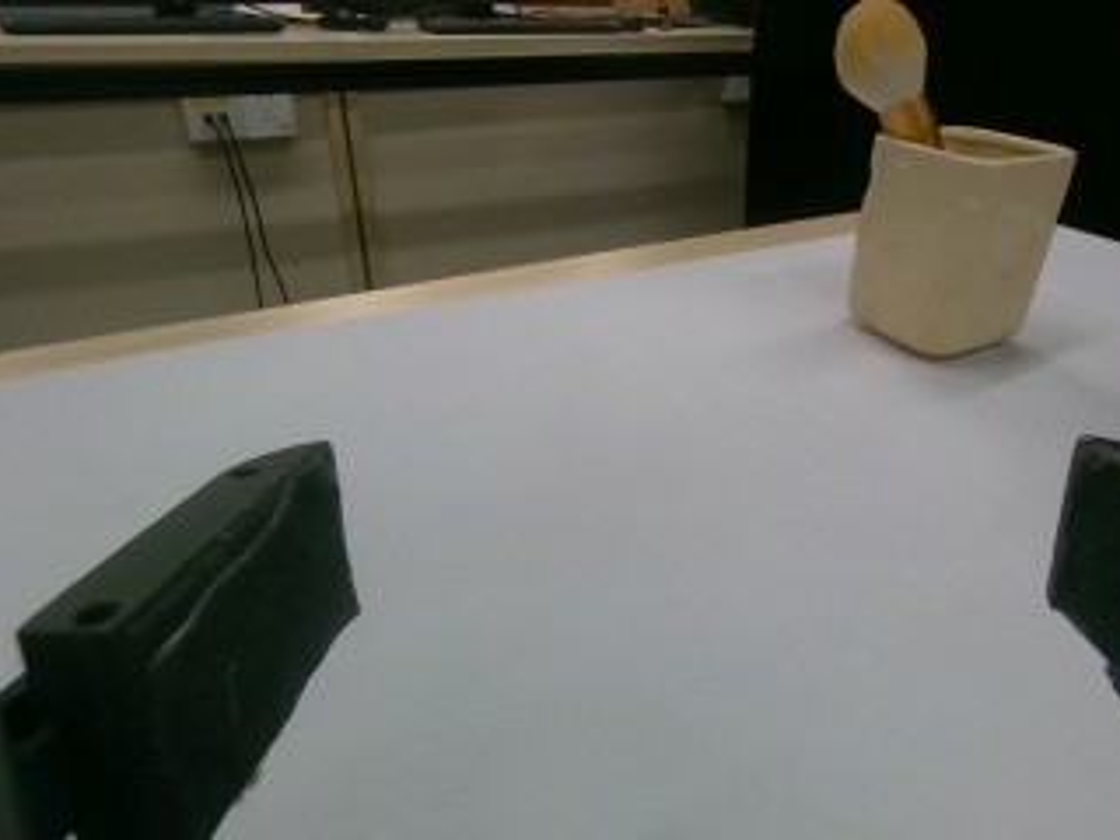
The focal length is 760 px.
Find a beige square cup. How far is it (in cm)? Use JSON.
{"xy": [960, 211], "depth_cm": 37.6}
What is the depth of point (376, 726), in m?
0.21
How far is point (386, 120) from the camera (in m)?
1.44
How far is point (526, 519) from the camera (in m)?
0.29
